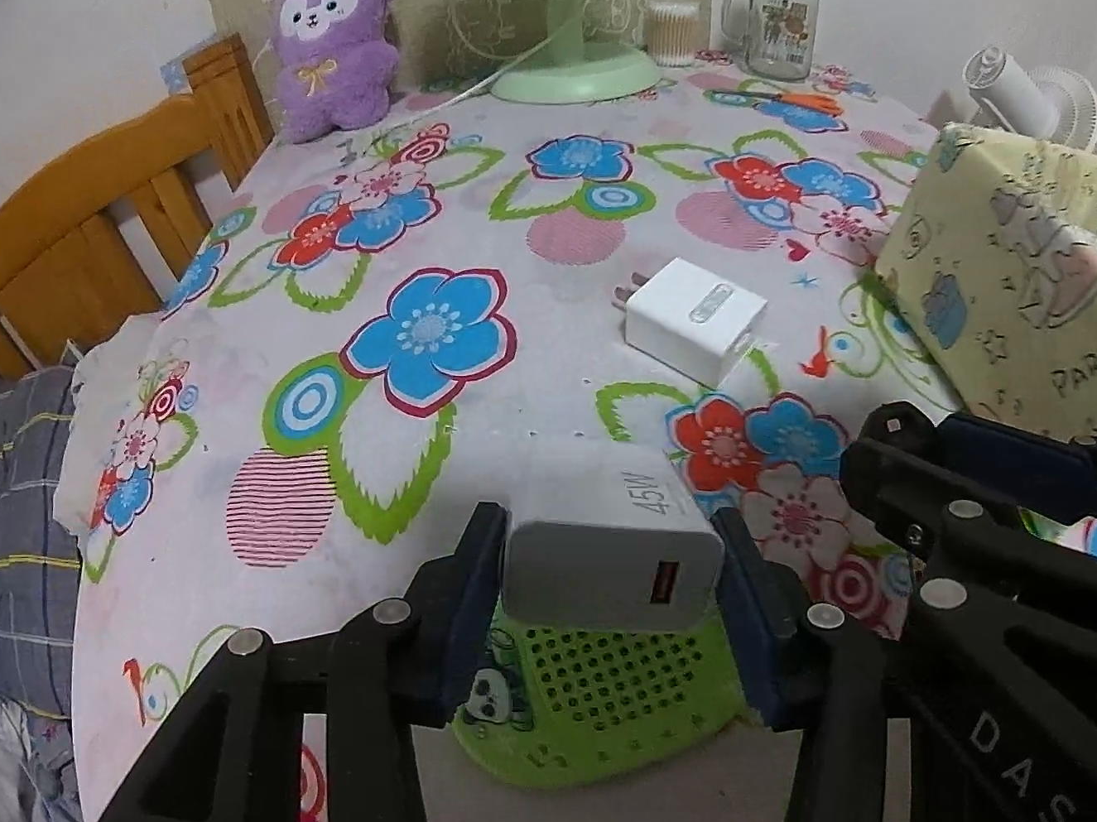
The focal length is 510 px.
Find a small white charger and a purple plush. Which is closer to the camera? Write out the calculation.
Small white charger: pixel (691, 319), depth ≈ 19.3 cm
Purple plush: pixel (333, 50), depth ≈ 36.0 cm
Depths: 19.3 < 36.0
Closer to the camera: small white charger
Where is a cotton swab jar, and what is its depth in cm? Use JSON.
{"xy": [669, 20], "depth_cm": 44.6}
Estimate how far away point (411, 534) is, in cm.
16.6
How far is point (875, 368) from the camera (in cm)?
20.4
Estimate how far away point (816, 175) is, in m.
0.317
